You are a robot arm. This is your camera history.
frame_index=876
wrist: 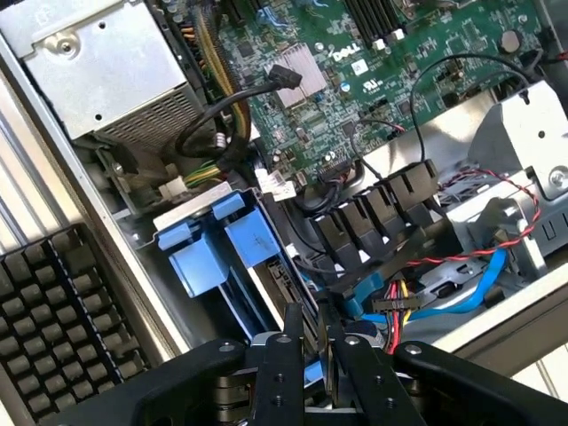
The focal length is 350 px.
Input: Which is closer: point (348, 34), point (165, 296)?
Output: point (165, 296)
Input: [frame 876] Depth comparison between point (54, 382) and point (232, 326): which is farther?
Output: point (54, 382)
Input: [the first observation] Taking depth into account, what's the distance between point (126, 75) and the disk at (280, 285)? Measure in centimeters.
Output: 13.4
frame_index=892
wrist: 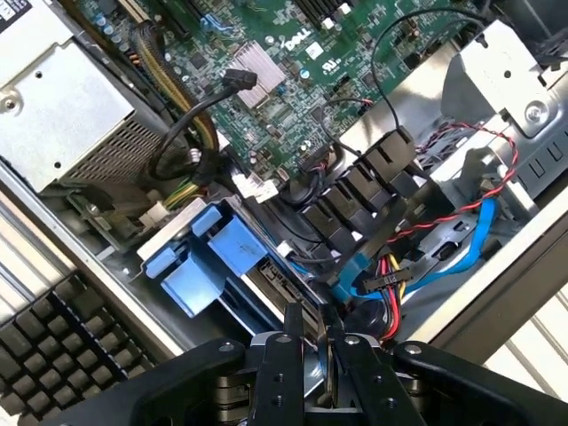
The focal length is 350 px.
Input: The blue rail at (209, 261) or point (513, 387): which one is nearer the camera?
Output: point (513, 387)
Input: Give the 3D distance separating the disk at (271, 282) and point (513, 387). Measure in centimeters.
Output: 13.1
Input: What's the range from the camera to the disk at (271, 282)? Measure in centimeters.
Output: 19.8
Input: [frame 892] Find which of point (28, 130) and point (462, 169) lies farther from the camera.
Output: point (462, 169)
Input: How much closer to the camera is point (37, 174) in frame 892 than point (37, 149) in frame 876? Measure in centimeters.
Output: 15.6
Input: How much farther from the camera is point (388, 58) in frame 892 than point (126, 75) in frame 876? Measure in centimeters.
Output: 16.5
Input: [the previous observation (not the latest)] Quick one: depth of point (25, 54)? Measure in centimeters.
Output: 16.1
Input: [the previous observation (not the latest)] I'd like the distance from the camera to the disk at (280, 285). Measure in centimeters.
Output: 19.8
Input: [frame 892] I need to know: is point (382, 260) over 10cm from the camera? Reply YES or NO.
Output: YES
